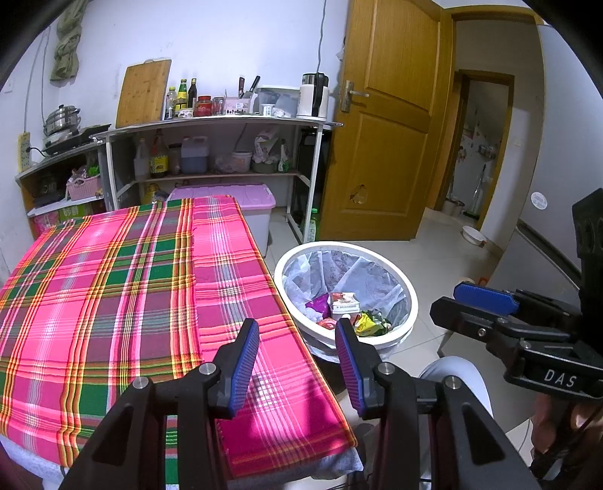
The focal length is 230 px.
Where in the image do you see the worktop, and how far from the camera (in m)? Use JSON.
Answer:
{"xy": [112, 286], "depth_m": 0.250}

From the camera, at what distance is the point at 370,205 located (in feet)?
4.551

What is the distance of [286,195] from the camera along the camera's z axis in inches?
62.08

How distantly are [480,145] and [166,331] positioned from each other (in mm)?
3849

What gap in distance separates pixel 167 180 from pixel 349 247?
4.015 ft

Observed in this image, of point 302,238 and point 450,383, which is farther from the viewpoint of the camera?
point 302,238

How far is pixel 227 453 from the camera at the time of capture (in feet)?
0.415

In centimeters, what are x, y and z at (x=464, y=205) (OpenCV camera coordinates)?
(236.9, -83.5, 262.7)

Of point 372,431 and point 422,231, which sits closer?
point 372,431

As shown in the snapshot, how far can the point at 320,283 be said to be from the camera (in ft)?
1.641

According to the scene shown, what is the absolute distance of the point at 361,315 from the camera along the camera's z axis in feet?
1.288

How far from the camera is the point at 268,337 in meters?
0.231

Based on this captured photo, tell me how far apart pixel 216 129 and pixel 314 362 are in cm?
139.5

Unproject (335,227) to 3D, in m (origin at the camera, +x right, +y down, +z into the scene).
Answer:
(0.223, -0.222, 1.405)

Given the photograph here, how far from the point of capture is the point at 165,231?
1.258 feet

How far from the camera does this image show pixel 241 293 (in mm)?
284

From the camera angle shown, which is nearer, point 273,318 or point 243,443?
point 243,443

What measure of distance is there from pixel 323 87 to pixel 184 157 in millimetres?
816
